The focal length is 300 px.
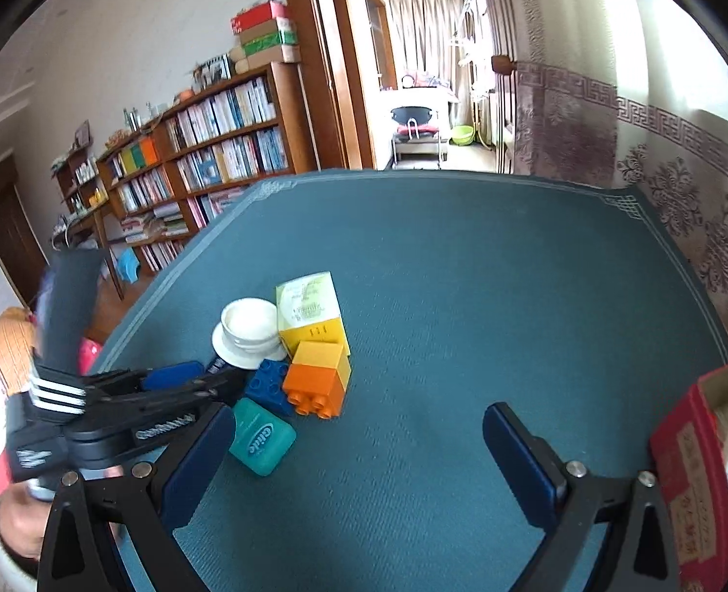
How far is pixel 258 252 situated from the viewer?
356 millimetres

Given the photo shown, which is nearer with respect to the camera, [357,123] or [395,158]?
[357,123]

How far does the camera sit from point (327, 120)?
121.8 centimetres

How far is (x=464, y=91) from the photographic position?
11.776 ft

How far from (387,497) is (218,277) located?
0.301 metres

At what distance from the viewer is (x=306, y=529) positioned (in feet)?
0.422

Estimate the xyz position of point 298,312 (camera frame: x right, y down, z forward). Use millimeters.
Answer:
(-44, 11, 201)

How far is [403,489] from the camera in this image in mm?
143

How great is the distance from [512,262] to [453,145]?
13.427 feet

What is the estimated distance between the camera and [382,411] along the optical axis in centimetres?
18.3

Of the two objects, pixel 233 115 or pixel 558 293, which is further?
pixel 233 115

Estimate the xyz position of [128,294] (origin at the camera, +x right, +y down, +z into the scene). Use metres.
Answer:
(-1.855, -0.057, 1.832)

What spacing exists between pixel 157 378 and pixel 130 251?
248.3 cm

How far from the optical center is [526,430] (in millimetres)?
80

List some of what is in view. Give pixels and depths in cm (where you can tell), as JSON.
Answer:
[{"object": "curtain", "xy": [681, 191]}, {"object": "teal floss case", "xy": [262, 442], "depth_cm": 16.0}, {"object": "red box", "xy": [691, 474]}]

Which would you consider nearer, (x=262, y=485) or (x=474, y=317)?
(x=262, y=485)

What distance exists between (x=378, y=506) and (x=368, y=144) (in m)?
2.504

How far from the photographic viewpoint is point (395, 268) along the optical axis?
0.292m
